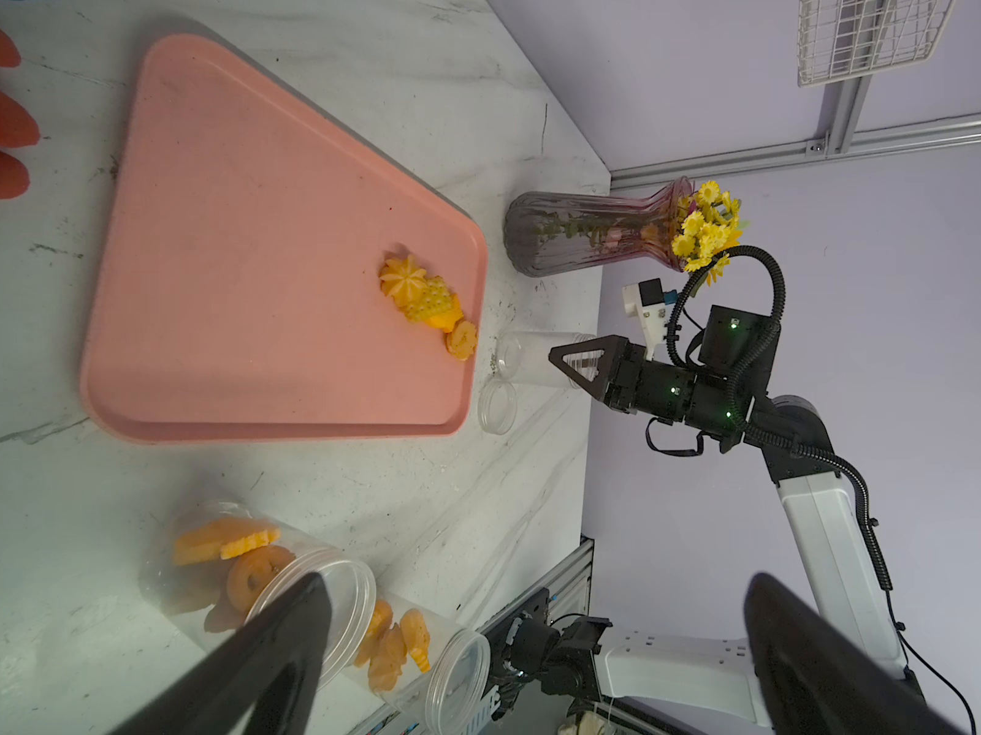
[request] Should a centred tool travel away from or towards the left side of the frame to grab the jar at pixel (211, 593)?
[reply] towards
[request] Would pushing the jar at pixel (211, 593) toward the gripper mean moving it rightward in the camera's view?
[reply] yes
